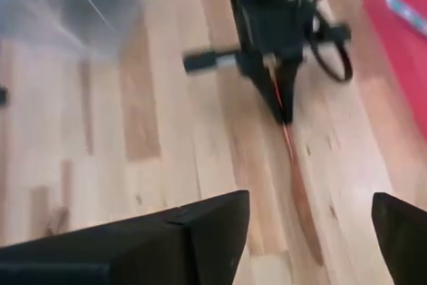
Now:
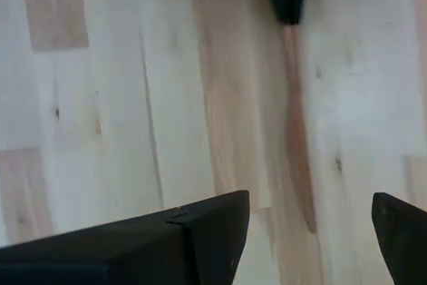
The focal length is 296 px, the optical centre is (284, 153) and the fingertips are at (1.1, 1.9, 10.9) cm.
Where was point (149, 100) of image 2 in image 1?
[199, 186]
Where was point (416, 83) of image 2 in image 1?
[376, 150]
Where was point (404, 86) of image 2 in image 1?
[368, 153]
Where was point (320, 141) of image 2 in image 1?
[317, 198]
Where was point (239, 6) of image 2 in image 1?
[253, 119]
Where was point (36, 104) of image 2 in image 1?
[126, 195]
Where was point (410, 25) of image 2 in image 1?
[364, 114]
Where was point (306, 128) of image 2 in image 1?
[306, 190]
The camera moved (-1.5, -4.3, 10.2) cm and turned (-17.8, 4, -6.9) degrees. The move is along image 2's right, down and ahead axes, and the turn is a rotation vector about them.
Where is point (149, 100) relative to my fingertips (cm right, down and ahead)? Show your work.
Same point in image 1: (199, 186)
Lens distortion: small
Corrected for the turn = (199, 186) rotated by (17.8, -4, 6.9) degrees = (176, 81)
Shift in x = 176 - 149 = 27 px
Pixels from centre = 176 - 284 = -108 px
Depth = (focal length * move right - pixels from centre * move ahead) / shift = (296 * (-1.5) - (-108) * 10.2) / 27 = (-444 - (-1101.6)) / 27 = 657.6 / 27 = 24.4 cm
Right of the camera = (x - centre x) * depth / focal length = (149 - 284) * 24.4 / 296 = -11.1 cm
Down from the camera = (y - centre y) * depth / focal length = (100 - 153) * 24.4 / 296 = -4.4 cm
From the fingertips = (right, down, depth) - fingertips = (-11.1, -4.4, 24.4) - (1.1, 1.9, 10.9) = (-12.2, -6.3, 13.5) cm
Between the fingers? no
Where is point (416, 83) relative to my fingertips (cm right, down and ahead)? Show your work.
Same point in image 1: (376, 150)
Lens distortion: small
Corrected for the turn = (376, 150) rotated by (17.8, -4, 6.9) degrees = (363, 66)
Shift in x = 363 - 416 = -53 px
Pixels from centre = 363 - 284 = 79 px
Depth = (focal length * move right - pixels from centre * move ahead) / shift = (296 * (-1.5) - 79 * 10.2) / (-53) = (-444 - 805.8) / (-53) = -1249.8 / (-53) = 23.6 cm
Right of the camera = (x - centre x) * depth / focal length = (416 - 284) * 23.6 / 296 = 10.5 cm
Down from the camera = (y - centre y) * depth / focal length = (83 - 153) * 23.6 / 296 = -5.6 cm
From the fingertips = (right, down, depth) - fingertips = (10.5, -5.6, 23.6) - (1.1, 1.9, 10.9) = (9.4, -7.5, 12.7) cm
Between the fingers? no
